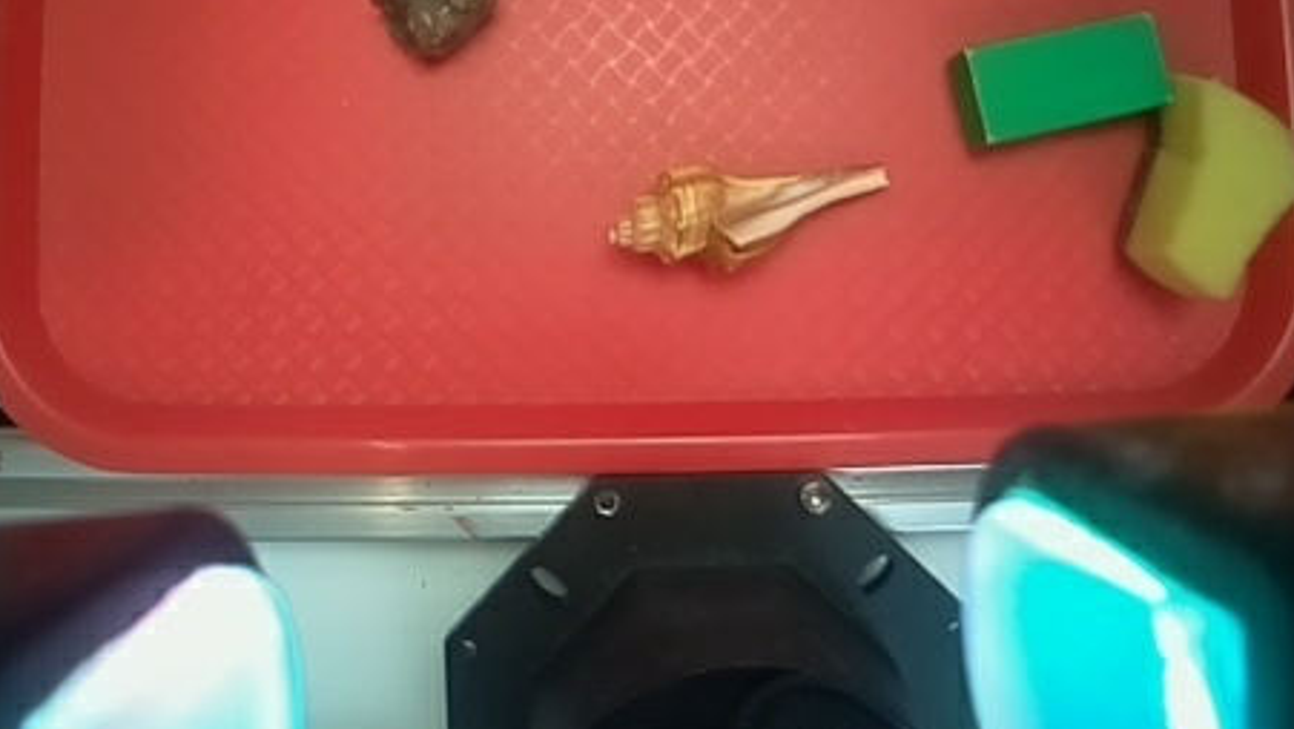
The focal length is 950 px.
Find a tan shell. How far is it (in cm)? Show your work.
Position in the image: (741, 210)
Edge pixels: (748, 176), (748, 259)
Size in the image = 259 − 176 = 83 px
Actual size ≈ 2.4 cm
Distance = focal length × actual size / size in the image = 950 × 2.4 / 83 = 27.5 cm
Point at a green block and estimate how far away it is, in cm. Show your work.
Position in the image: (1065, 78)
Edge pixels: (961, 103), (1163, 59)
Size in the image = √((1163 − 961)² + (103 − 59)²) = 207 px
Actual size ≈ 6.5 cm
Distance = focal length × actual size / size in the image = 950 × 6.5 / 207 = 29.8 cm
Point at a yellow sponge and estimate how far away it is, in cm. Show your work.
Position in the image: (1209, 187)
Edge pixels: (1187, 297), (1251, 97)
Size in the image = √((1251 − 1187)² + (297 − 97)²) = 210 px
Actual size ≈ 6.2 cm
Distance = focal length × actual size / size in the image = 950 × 6.2 / 210 = 28.0 cm
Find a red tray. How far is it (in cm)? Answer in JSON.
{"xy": [196, 254], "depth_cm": 27.6}
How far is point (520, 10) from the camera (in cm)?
28.4
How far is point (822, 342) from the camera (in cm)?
28.2
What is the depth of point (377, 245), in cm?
27.8
